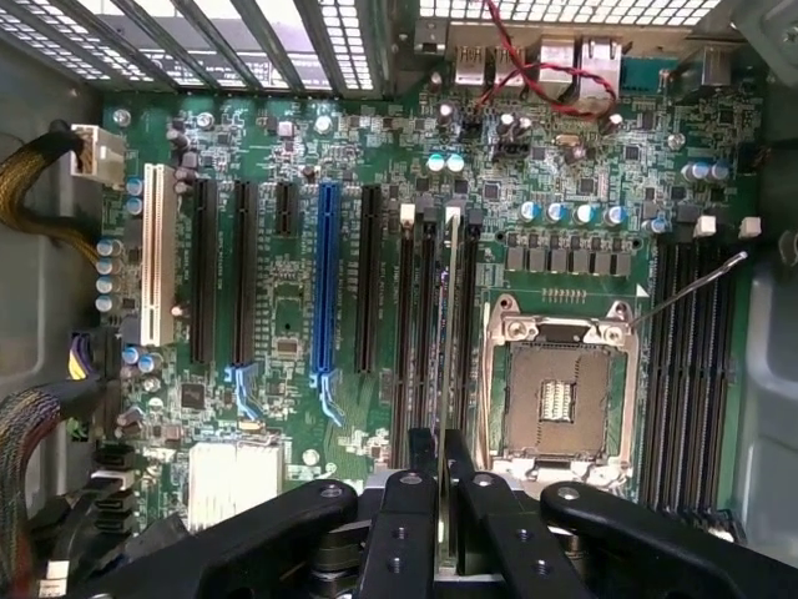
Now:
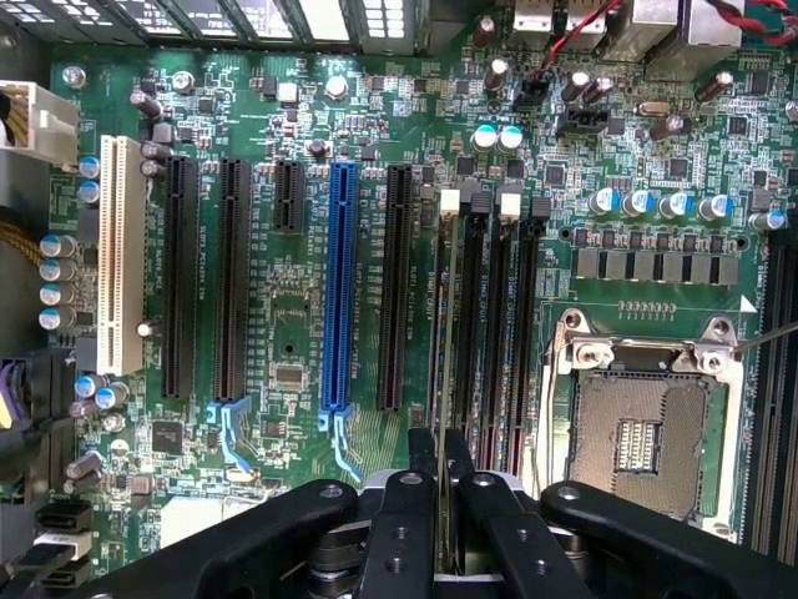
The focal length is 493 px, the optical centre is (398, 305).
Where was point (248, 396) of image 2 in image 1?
[256, 363]
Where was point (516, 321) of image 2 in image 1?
[462, 304]
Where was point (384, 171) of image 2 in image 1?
[360, 189]
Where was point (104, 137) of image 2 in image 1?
[146, 165]
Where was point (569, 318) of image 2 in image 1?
[503, 302]
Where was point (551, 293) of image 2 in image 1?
[489, 283]
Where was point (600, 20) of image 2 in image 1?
[519, 77]
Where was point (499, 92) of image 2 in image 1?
[448, 128]
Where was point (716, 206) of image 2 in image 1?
[612, 215]
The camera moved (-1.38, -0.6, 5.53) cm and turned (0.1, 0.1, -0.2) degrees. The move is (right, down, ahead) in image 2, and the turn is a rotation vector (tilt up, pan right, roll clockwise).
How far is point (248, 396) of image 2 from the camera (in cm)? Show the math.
Same point in image 1: (256, 363)
Lens distortion: small
With the camera's turn undone = (256, 363) rotated by (-0.1, -0.1, 0.2) degrees = (255, 363)
Disparity in y = 363 - 396 = -33 px
Pixels from centre = 363 - 305 = 58 px
Depth = (focal length * move down - pixels from centre * move ahead) / disparity = (493 * (-0.6) - 58 * 5.53) / (-33) = (-295.8 - 320.74) / (-33) = -616.54 / (-33) = 18.7 cm
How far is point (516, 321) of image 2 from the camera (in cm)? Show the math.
Same point in image 1: (462, 304)
Lens distortion: small
With the camera's turn undone = (462, 304) rotated by (-0.1, -0.1, 0.2) degrees = (461, 305)
Disparity in x = 461 - 516 = -55 px
Pixels from centre = 461 - 398 = 63 px
Depth = (focal length * move right - pixels from centre * move ahead) / disparity = (493 * (-1.38) - 63 * 5.53) / (-55) = (-680.34 - 348.39) / (-55) = -1028.73 / (-55) = 18.7 cm
